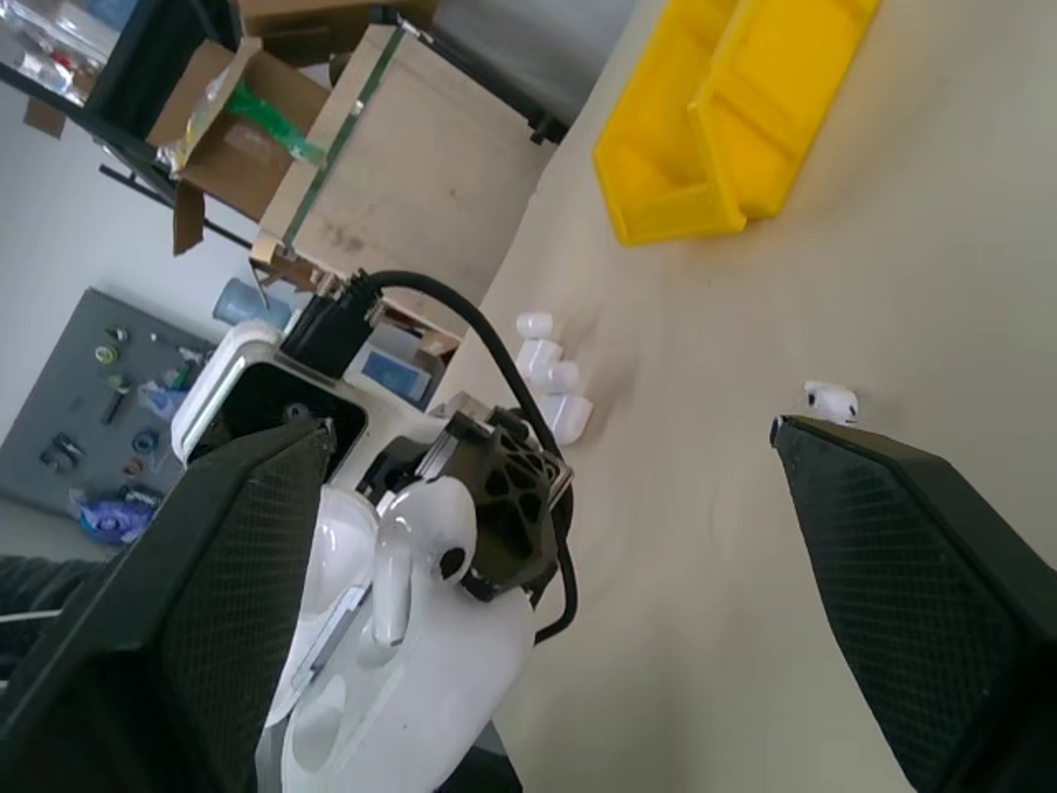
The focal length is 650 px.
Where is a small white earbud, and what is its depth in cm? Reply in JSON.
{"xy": [831, 400], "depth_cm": 25.1}
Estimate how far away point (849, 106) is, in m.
0.368
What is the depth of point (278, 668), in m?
0.080
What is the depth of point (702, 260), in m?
0.434
